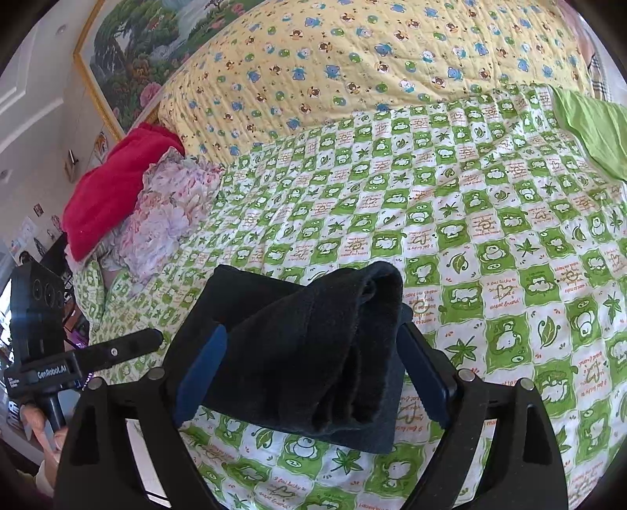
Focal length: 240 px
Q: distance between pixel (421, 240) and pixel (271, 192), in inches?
13.0 inches.
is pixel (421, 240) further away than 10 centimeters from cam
Yep.
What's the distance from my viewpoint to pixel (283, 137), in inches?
22.8 inches.
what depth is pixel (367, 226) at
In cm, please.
31.6 centimeters.
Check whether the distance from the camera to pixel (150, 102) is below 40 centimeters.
Nope.
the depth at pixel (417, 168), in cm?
34.7 centimeters.
